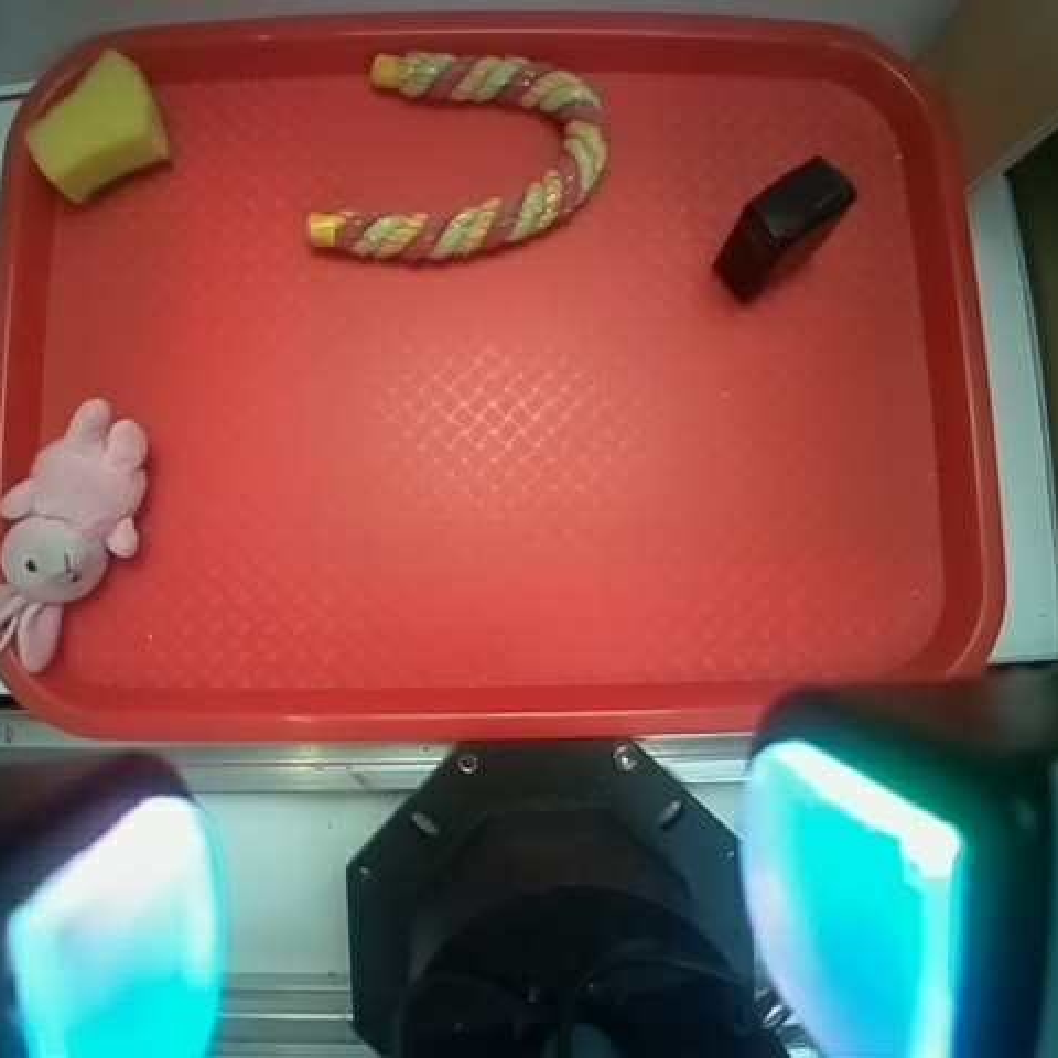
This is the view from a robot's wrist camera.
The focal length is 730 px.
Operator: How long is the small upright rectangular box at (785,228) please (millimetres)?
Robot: 58
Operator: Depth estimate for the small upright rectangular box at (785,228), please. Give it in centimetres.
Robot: 26.1
